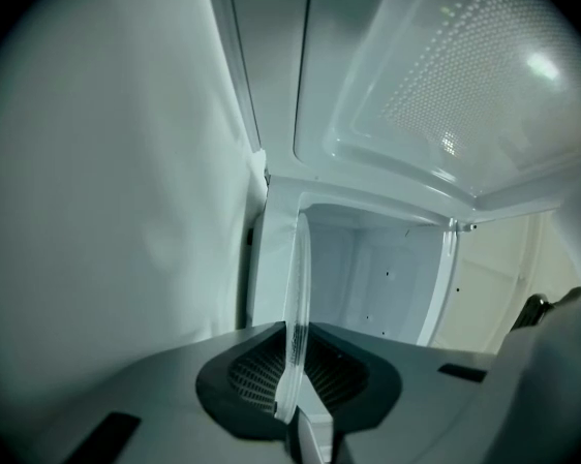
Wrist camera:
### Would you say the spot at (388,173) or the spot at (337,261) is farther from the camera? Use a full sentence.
Of the spot at (388,173) and the spot at (337,261), the camera is farther from the spot at (337,261).

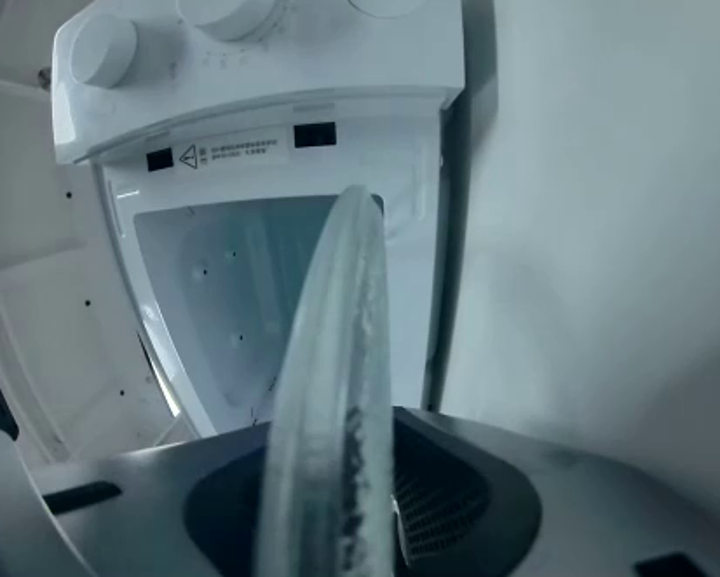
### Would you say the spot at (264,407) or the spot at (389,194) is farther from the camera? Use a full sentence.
Of the spot at (264,407) and the spot at (389,194), the camera is farther from the spot at (264,407).

